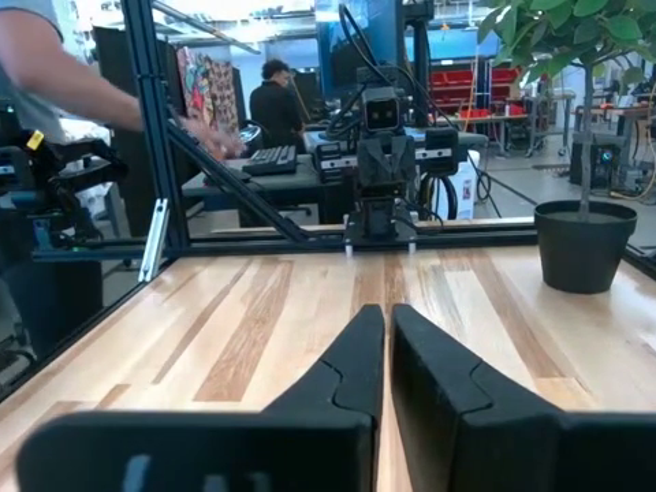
**depth from camera for the spot at pixel (461, 304)
Answer in centimeters.**
Approximately 55.4 cm.

**Is the spot at pixel (638, 390) farther from the camera than the spot at pixel (495, 168)? (Y/N)**
N.

**Calculate the distance from the spot at pixel (420, 145) to the spot at pixel (461, 304). Answer in centimeters.**
Straight line: 21.8 cm.

**What's the depth to the spot at pixel (614, 32)? Answer in centimeters.**
Looks like 43.2 cm.

**which is nearer, the spot at pixel (77, 369) or the spot at pixel (420, 145)**
Closer: the spot at pixel (77, 369)

**Please estimate how far the spot at pixel (495, 168) lies from the spot at pixel (633, 33). Answer in centimeters.**
About 419.1 cm apart.

**What's the depth to the spot at pixel (633, 33)? Answer in centimeters.**
It's roughly 43.0 cm from the lens.

